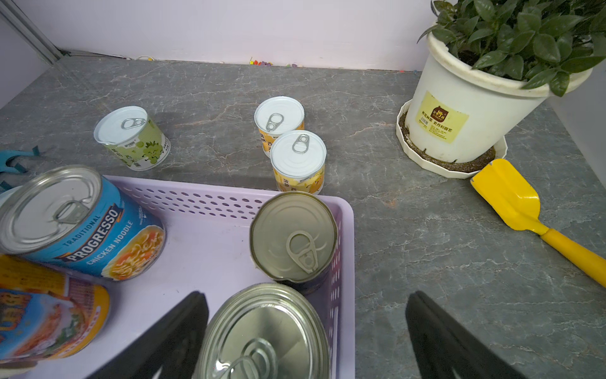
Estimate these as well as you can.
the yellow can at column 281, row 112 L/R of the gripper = left
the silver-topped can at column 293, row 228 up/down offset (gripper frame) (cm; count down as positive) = 2.3
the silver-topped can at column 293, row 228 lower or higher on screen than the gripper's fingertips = higher
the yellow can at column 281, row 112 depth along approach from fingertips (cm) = 27.0
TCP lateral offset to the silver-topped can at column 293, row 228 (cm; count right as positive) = -1.0
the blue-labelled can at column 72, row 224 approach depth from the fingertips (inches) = 3.4
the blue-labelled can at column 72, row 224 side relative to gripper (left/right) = left
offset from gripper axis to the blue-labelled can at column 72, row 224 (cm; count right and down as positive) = [-20.3, 2.4]
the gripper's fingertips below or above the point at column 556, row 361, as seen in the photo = above
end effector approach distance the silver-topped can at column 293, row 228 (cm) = 8.3
